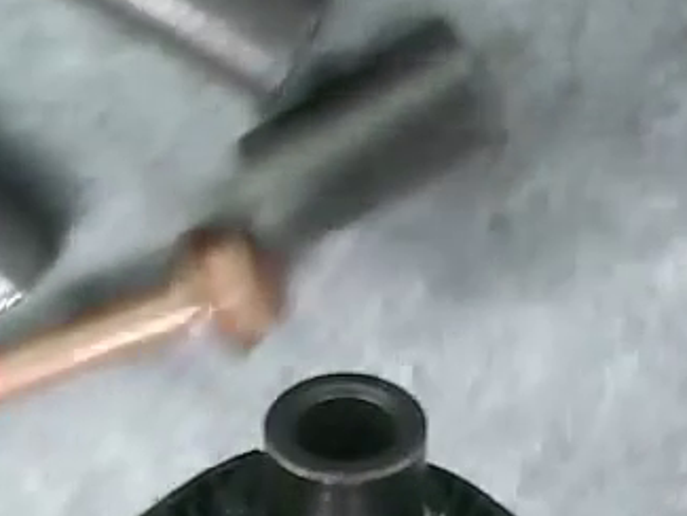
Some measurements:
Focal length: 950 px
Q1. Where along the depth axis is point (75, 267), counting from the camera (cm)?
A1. Around 15.4 centimeters

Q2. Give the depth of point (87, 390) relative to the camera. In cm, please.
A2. Around 16.5 centimeters

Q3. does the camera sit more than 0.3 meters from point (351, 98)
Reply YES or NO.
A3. NO

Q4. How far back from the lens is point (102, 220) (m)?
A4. Around 0.151 meters

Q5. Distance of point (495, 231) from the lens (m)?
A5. Around 0.149 meters

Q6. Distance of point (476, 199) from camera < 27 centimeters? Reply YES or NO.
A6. YES

